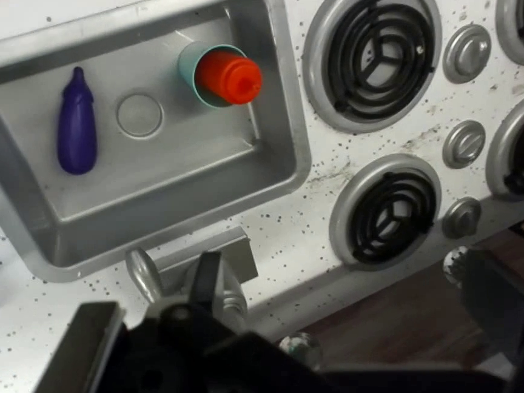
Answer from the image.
If a crop box centered on the purple eggplant seen at 78,141 were slid until it was centered on the burner seen at 372,53, would it slide right or left? Format: JSON
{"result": "right"}

The burner seen at 372,53 is not as close as the purple eggplant seen at 78,141 to which side edge of the photo, left or right? Format: JSON
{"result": "left"}

